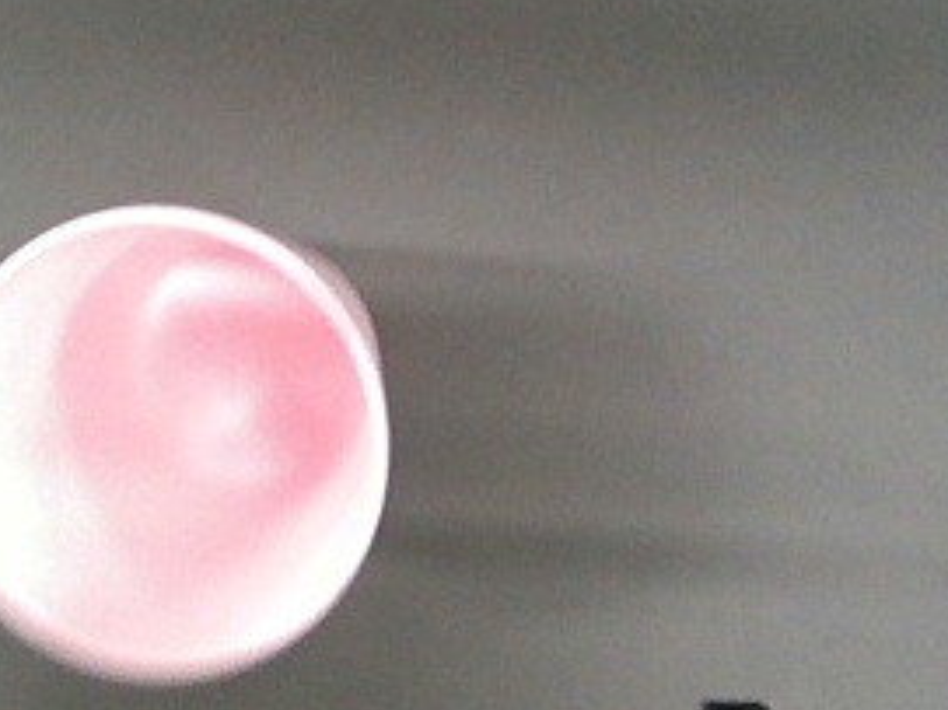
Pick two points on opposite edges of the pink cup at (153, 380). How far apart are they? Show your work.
Physical span ~ 8.0 cm
Edges: (153, 208), (153, 680)
Apparent span = 680 - 208 = 472 px
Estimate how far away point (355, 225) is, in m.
0.299
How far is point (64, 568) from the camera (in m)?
0.241
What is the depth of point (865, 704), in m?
0.296
